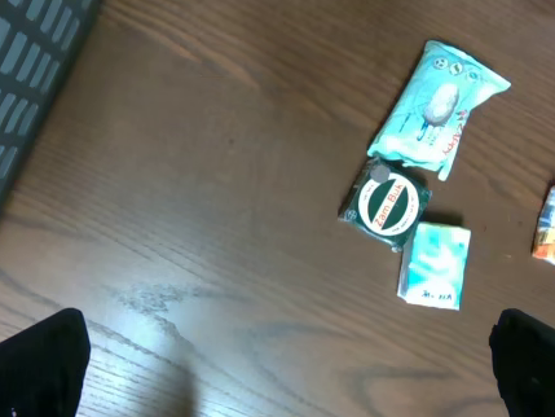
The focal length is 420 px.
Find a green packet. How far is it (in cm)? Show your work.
Position in the image: (384, 203)
Opposite edges: (353, 185), (416, 222)
Span in the image = √((416 - 353)² + (222 - 185)²) = 73 px
Real span ≈ 6.7 cm
Depth = focal length · real span / span in the image = 420 · 6.7 / 73 = 38.5 cm
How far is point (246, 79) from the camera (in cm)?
38.9
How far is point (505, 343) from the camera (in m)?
0.09
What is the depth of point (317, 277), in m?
0.40
